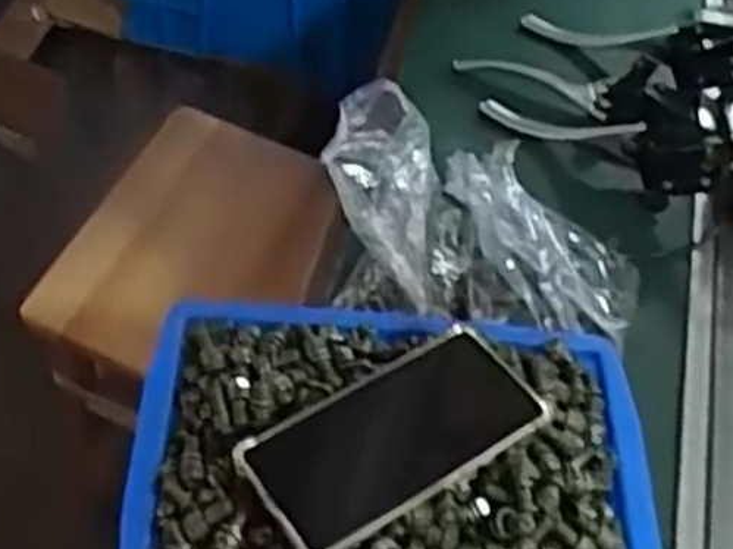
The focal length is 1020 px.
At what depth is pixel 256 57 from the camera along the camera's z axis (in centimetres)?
142.1

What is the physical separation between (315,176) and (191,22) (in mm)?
323

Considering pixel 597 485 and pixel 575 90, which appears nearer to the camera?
pixel 597 485

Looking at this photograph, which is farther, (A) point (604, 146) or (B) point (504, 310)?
(A) point (604, 146)

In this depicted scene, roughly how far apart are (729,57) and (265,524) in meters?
0.62

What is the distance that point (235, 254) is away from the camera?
1.04 meters

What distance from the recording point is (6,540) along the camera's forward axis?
1.61m

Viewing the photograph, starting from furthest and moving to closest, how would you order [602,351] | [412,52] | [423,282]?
1. [412,52]
2. [423,282]
3. [602,351]

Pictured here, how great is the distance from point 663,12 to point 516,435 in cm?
65.7

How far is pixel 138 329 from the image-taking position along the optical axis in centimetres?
100.7

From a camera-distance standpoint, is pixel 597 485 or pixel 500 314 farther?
pixel 500 314

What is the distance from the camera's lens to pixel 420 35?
97.0 centimetres

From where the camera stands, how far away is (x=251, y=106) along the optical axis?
5.182 ft

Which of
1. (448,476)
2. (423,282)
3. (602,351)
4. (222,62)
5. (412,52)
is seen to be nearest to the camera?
(448,476)

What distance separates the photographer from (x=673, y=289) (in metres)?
0.83

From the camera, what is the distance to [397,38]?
971mm

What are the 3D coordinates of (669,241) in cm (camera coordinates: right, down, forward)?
(25.0, -2.9, 86.4)

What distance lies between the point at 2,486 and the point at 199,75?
73.5 cm

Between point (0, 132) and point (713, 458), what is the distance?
143.9 centimetres

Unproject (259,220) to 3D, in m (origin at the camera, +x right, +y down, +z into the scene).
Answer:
(-0.112, -0.056, 1.054)

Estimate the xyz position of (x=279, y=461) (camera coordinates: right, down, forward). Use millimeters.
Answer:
(-47, 99, 551)

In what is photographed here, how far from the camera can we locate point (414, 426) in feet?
1.89

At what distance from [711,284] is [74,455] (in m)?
1.11
